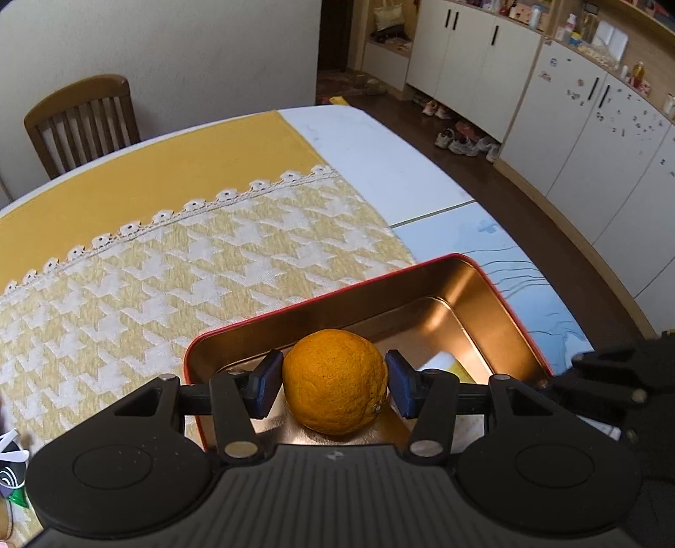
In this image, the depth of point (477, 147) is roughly 181.3 cm.
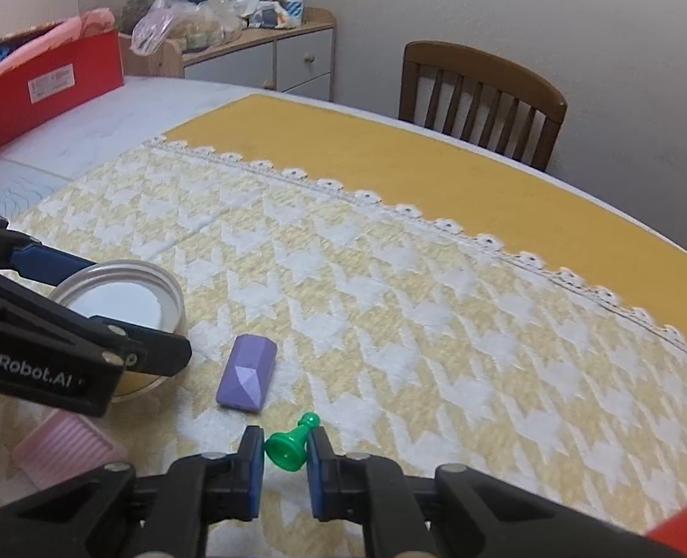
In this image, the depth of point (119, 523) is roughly 6.5 cm.
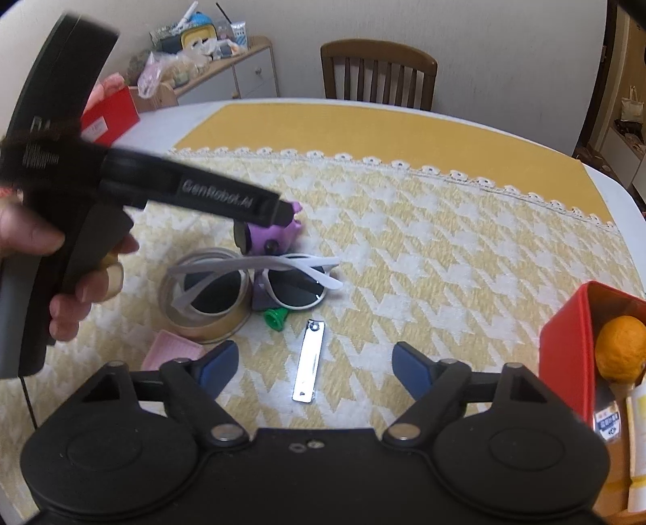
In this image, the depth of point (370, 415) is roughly 17.5 cm.
